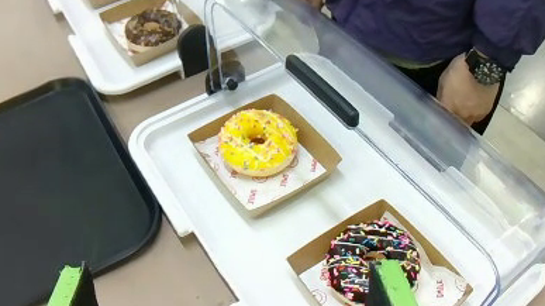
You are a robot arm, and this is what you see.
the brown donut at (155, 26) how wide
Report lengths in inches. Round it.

Somewhere near 3 inches.

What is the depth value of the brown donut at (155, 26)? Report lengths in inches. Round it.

31 inches, roughly.

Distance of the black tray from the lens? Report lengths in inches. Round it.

It's roughly 24 inches from the lens.

